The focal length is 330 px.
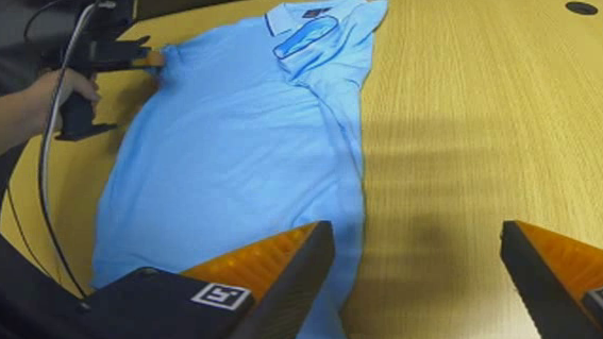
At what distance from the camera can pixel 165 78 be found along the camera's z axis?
513 millimetres

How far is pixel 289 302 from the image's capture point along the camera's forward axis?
103 millimetres

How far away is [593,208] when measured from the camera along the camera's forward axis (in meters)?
0.170

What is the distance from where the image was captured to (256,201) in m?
0.300

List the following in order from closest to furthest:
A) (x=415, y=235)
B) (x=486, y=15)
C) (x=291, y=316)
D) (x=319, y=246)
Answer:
1. (x=291, y=316)
2. (x=319, y=246)
3. (x=415, y=235)
4. (x=486, y=15)

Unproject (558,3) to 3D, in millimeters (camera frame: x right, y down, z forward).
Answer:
(379, -286, 308)

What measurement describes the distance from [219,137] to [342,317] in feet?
0.829

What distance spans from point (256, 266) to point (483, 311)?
162 mm

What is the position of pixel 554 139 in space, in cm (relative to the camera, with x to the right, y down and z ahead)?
(21.7, -2.2, 21.6)

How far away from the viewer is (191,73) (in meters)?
0.486

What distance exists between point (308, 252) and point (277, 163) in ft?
0.635

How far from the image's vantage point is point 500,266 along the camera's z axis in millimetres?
187

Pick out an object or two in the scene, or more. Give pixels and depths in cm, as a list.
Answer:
- shirt [234, 151]: 34.7 cm

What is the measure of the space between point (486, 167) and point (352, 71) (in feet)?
0.633

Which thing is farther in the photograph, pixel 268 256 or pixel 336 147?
pixel 336 147

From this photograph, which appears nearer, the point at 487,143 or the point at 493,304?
the point at 493,304

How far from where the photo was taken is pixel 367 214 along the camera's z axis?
253 millimetres

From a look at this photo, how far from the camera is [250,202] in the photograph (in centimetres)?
30.2
